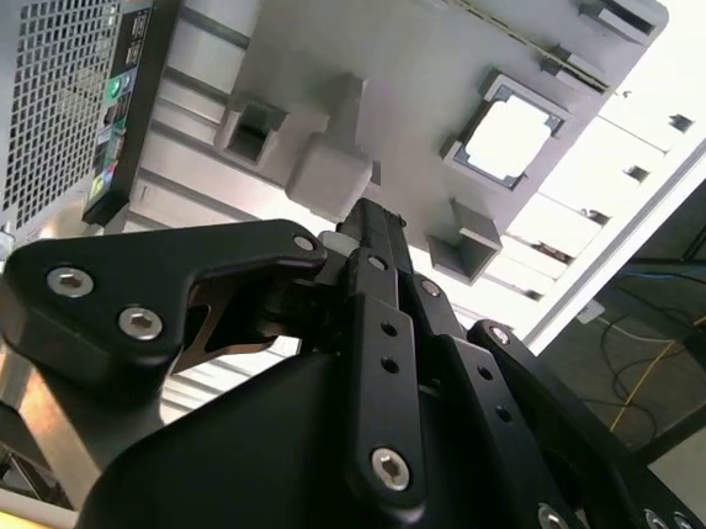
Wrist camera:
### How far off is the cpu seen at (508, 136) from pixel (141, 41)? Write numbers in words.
nine inches

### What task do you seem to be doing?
You seem to be working with a chip-like square part at a grey fixture.

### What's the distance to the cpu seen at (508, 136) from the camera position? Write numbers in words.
twelve inches

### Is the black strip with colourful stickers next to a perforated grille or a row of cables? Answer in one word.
grille

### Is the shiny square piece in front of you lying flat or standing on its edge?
lying flat

